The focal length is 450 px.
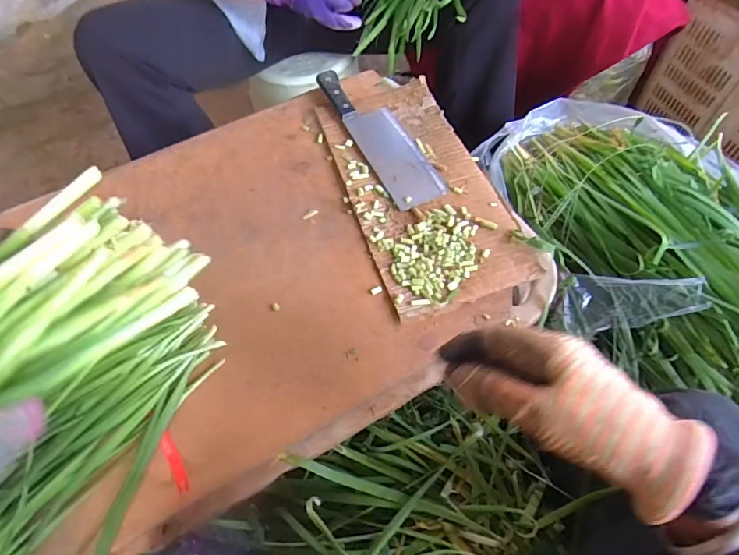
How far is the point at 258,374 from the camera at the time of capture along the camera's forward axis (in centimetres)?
44.7

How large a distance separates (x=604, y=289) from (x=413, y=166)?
279 millimetres

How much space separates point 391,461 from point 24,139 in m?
1.325

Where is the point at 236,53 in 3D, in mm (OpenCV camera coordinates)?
(-230, -388, 772)

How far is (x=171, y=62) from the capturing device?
67.8 cm

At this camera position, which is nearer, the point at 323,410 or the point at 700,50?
the point at 323,410

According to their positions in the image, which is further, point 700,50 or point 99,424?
point 700,50

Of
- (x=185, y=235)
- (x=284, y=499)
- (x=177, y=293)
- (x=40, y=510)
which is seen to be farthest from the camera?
(x=185, y=235)

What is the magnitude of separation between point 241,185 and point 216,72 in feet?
0.977

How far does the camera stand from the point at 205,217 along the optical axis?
1.826 ft

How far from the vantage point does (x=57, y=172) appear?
1141mm

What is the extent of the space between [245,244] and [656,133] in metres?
0.577

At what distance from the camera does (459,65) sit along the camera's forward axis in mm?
750

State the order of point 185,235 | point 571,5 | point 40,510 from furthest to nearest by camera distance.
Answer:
1. point 571,5
2. point 185,235
3. point 40,510

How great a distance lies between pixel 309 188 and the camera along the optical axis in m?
0.580

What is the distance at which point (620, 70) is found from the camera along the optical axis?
0.863 metres

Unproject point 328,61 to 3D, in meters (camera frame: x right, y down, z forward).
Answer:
(-0.085, -0.448, 0.928)

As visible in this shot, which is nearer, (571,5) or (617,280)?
(617,280)

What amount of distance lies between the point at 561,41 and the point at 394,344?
0.716m

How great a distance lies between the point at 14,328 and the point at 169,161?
0.491 metres

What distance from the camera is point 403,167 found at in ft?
1.886

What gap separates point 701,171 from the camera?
2.023 feet

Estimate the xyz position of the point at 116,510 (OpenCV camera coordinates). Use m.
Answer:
(-0.225, 0.207, 0.398)
